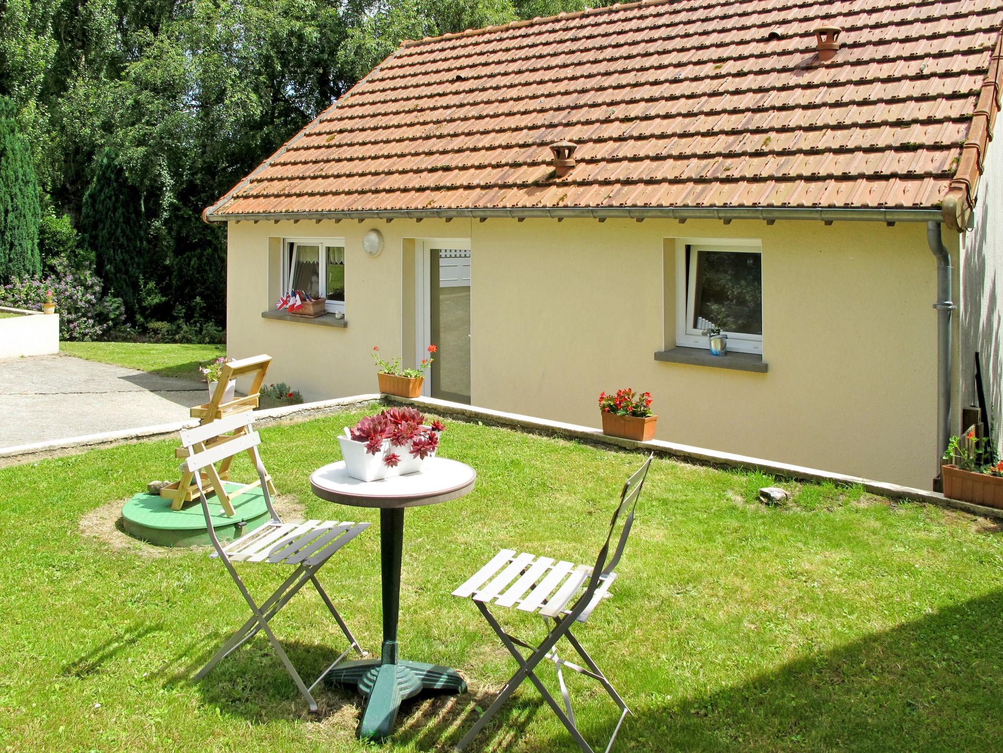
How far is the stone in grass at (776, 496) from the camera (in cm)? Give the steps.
Endpoints: (758, 496), (791, 496)
Actual size ≈ 25.0 cm
Apparent size = 791 - 758 = 33 px
Focal length ≈ 900 px
Depth = focal length × actual size / apparent size = 900 × 25.0 / 33 = 681.8 cm
